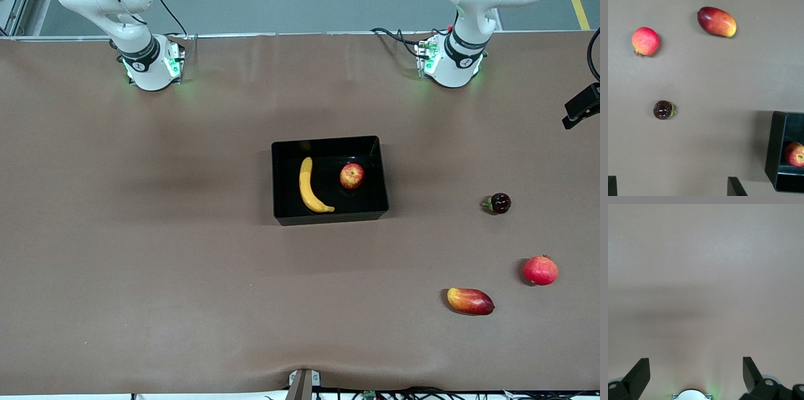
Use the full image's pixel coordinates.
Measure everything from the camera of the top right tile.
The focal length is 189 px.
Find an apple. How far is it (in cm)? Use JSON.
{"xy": [797, 154], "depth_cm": 57.3}
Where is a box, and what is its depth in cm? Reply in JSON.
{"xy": [774, 148], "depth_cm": 58.0}
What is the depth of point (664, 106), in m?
0.582
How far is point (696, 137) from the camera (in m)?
0.642
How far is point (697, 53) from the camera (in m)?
0.598
